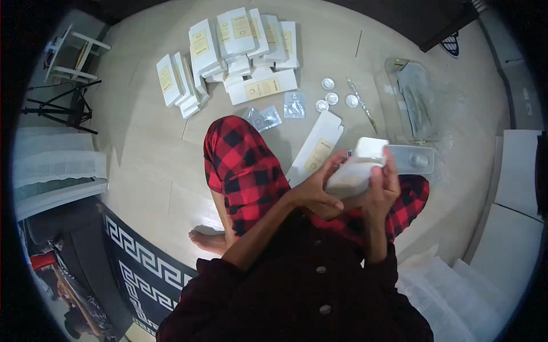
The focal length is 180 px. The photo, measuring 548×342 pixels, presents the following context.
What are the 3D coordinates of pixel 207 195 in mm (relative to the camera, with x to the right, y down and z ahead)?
(-236, 65, 522)

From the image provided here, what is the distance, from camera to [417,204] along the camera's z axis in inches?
14.58

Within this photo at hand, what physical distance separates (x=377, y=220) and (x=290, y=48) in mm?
505

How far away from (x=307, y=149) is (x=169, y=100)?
43.4 centimetres

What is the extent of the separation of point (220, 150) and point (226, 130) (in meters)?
0.05

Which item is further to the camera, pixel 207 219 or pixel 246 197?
pixel 207 219

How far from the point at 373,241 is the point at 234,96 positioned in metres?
0.51

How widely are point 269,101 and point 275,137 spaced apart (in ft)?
0.36

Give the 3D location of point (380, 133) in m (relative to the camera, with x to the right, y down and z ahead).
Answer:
(0.306, -0.129, 0.472)

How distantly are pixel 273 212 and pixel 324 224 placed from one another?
157 millimetres

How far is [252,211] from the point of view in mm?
387

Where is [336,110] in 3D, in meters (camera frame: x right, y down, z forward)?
(0.160, -0.187, 0.468)

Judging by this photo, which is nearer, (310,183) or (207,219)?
(310,183)

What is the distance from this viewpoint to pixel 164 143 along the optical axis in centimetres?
50.7

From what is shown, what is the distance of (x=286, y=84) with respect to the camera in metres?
0.45

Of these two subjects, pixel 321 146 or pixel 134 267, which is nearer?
pixel 321 146

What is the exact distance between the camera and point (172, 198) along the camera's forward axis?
1.734 ft

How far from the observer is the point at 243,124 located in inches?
16.53

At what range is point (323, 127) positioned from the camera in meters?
0.47

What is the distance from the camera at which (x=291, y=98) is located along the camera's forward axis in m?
0.47

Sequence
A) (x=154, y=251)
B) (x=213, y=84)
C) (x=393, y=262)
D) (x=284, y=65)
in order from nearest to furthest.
1. (x=393, y=262)
2. (x=284, y=65)
3. (x=213, y=84)
4. (x=154, y=251)

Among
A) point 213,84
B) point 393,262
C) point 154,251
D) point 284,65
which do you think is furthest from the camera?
point 154,251

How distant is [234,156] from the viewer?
38.4cm
